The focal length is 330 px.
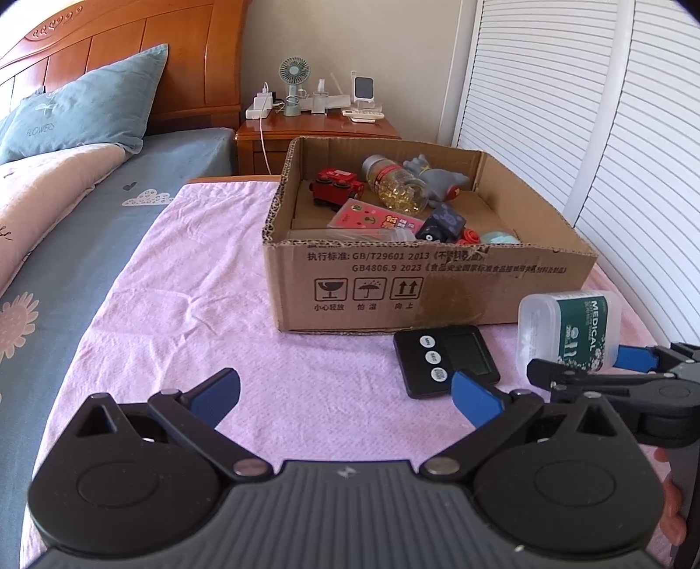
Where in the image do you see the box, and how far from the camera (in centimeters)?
(394, 285), 20.5 centimeters

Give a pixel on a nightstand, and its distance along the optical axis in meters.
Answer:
[315,127], 0.854 meters

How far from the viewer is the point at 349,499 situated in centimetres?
5.0

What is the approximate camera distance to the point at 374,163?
1.177 ft

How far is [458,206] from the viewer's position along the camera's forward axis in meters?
0.378

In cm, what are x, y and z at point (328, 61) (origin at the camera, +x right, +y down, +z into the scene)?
(-6.5, -86.5, 99.7)

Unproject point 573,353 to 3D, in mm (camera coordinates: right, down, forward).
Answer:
(158, 41, 184)

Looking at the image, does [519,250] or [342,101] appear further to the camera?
[342,101]

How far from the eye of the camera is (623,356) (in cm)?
18.6

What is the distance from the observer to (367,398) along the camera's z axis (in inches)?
7.82

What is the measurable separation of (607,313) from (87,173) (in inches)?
36.18

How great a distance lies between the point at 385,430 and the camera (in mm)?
182

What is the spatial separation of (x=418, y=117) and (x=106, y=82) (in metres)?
1.169

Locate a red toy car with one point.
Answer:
(337, 184)

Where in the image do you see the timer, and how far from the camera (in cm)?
[446,361], 21.2 cm

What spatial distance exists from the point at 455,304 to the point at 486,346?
40 mm

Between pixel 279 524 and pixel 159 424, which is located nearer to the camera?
pixel 279 524

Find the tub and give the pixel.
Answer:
(569, 335)

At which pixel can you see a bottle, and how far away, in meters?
[396, 184], 0.315 meters

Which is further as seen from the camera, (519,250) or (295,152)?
(295,152)

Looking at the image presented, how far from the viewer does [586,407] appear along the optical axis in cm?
7.2

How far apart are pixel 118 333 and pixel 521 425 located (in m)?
0.269

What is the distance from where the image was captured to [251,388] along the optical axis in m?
0.197
